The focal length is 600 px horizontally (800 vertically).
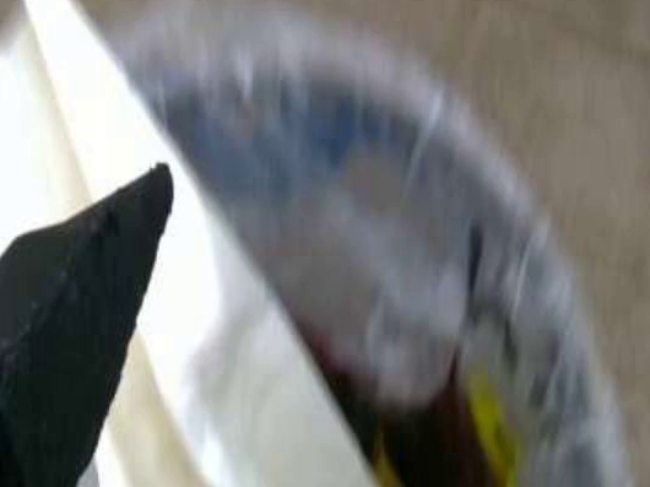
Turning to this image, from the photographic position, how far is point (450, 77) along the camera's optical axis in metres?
0.83

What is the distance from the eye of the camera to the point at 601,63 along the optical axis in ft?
2.89

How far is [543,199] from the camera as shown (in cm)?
74.3

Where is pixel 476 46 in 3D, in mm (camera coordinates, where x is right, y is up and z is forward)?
(231, 225, 877)

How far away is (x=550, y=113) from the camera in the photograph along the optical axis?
82.1 cm

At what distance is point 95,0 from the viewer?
867 mm

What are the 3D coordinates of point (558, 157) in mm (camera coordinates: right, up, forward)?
(318, 87, 782)

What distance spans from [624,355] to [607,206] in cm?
16.5

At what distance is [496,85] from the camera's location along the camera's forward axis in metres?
0.84

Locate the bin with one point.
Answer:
[531,272]

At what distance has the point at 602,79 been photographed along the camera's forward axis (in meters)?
0.86

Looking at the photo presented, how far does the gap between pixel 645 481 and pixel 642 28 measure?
594mm

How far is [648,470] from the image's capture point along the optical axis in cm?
59.2
